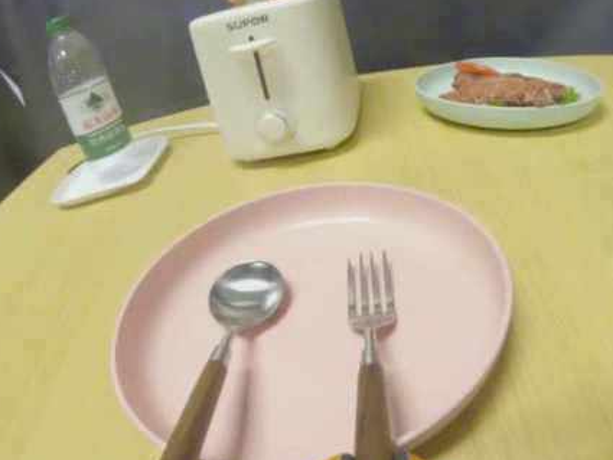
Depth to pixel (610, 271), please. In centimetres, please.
22.9
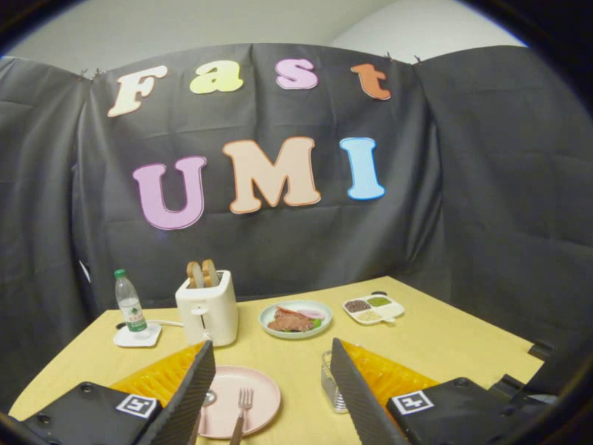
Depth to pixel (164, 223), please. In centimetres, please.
84.8
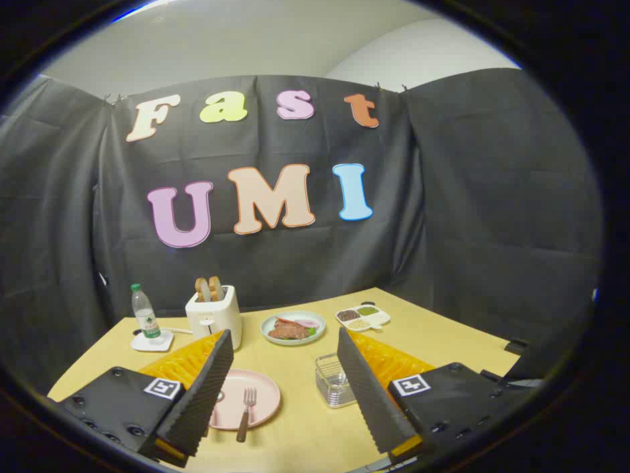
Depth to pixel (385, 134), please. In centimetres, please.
105.5
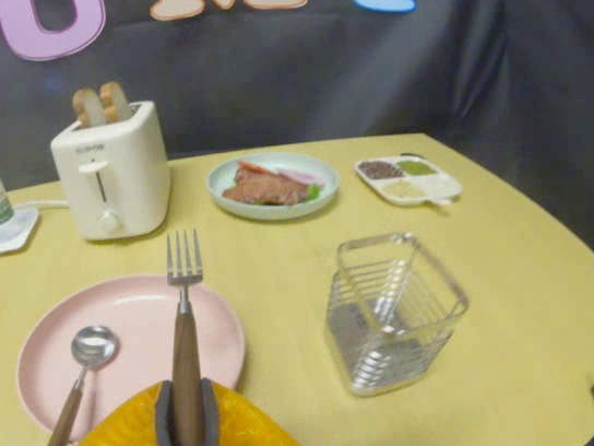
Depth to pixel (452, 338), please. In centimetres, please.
31.6
